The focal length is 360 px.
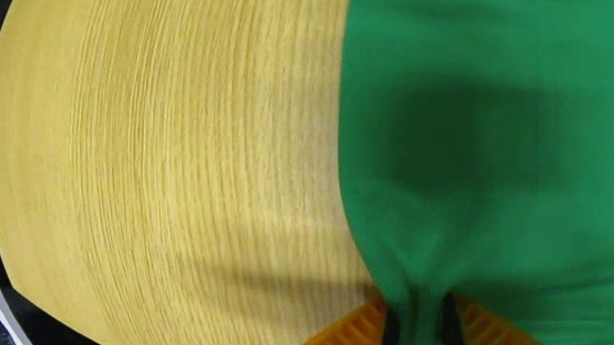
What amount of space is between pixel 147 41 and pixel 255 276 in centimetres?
13.8

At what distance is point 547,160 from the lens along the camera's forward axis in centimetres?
10.7

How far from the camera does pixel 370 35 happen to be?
12.4 cm

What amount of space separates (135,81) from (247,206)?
0.094 meters

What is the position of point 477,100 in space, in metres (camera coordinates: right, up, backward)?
(0.060, 0.030, -0.113)

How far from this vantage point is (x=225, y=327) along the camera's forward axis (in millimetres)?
157

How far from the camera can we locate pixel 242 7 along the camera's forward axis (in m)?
0.141

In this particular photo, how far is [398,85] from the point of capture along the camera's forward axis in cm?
12.2

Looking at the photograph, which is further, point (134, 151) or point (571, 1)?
point (134, 151)

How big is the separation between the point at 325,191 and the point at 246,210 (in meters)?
0.036

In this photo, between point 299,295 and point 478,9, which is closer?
point 478,9

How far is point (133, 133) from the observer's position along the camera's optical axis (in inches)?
6.42

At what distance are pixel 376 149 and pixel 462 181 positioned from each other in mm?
35

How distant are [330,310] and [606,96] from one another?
15.4cm

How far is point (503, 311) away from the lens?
0.117 metres

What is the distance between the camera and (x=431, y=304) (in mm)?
126

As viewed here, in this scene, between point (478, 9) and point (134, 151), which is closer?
point (478, 9)

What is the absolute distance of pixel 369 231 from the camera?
131 mm

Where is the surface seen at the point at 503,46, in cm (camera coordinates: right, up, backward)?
(7.0, 5.4, -10.7)

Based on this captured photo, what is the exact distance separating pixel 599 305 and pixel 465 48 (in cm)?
14.0

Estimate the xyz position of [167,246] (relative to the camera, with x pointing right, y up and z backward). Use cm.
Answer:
(-7.1, -4.0, -16.1)
